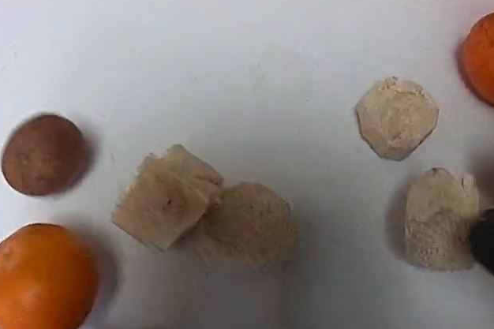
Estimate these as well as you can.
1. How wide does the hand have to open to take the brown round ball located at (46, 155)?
The brown round ball located at (46, 155): about 2.5 cm.
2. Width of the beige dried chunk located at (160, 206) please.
Just about 1.8 cm.
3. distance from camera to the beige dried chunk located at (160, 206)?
The beige dried chunk located at (160, 206) sits about 11.7 cm away.
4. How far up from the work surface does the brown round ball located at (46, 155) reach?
It's 2.2 cm tall.
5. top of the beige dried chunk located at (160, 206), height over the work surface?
It reaches 2.9 cm.
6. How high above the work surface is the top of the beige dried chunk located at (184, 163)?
Its top is 2.7 cm up.
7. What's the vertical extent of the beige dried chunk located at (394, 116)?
It's 1.5 cm tall.
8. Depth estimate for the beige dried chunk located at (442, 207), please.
11.6 cm or so.
